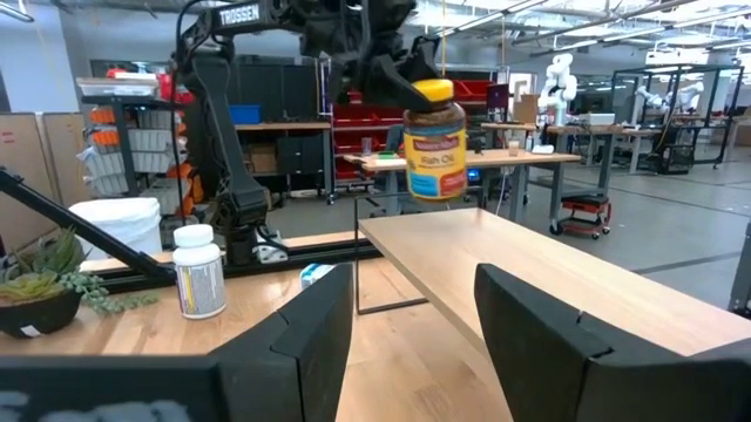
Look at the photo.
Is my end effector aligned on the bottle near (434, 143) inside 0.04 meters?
Nope
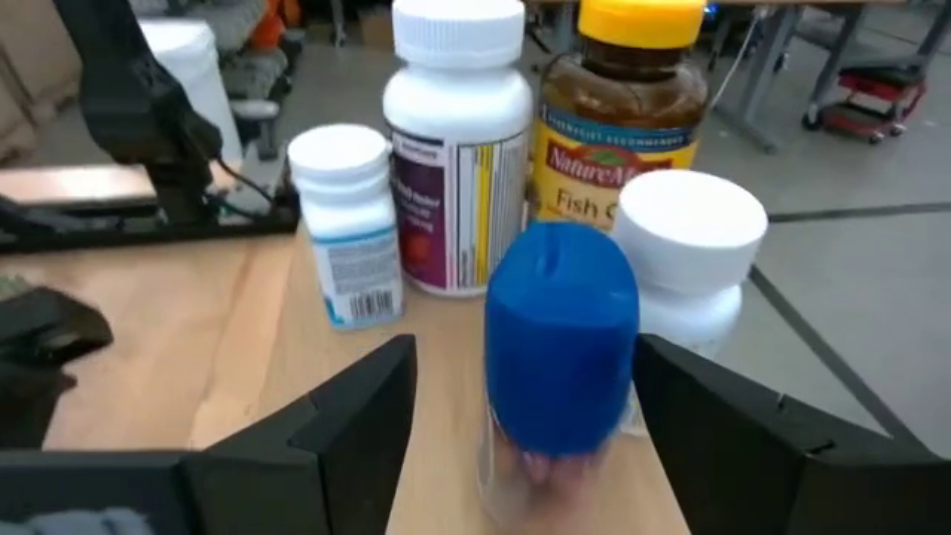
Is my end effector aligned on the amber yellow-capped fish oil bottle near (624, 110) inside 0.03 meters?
Nope
